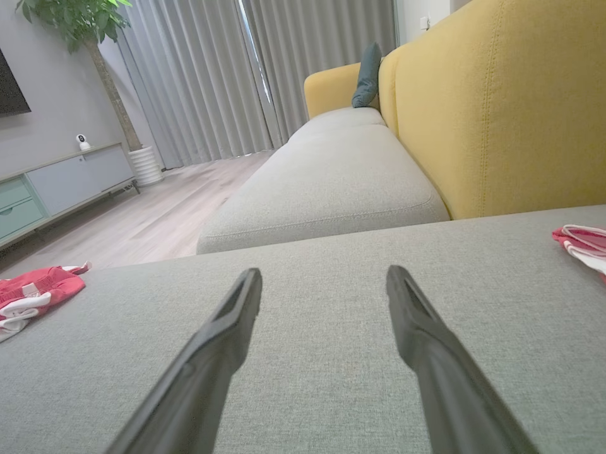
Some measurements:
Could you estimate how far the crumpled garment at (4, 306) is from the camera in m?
0.41 m
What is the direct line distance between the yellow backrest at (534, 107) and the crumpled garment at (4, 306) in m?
0.79 m
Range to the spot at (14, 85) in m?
2.40 m
